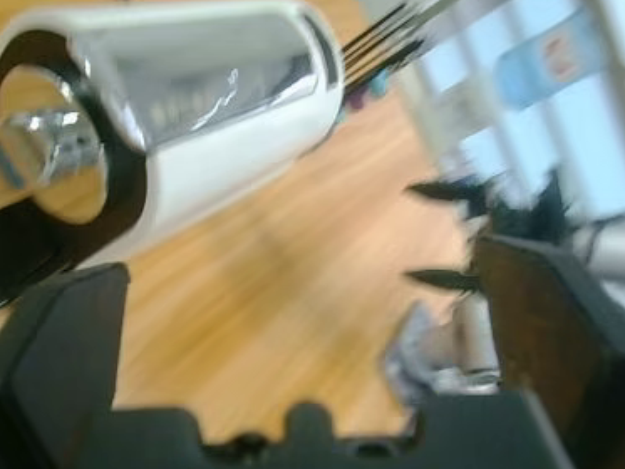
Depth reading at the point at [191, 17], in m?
Approximately 0.251 m

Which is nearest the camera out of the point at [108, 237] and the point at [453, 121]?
The point at [108, 237]

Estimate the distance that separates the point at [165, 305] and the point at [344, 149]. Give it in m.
Approximately 0.450 m

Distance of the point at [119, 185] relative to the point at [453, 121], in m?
Approximately 2.491 m

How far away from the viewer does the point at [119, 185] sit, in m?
Approximately 0.215 m

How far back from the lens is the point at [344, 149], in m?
Approximately 0.800 m

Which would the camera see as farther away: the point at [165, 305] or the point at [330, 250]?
The point at [330, 250]

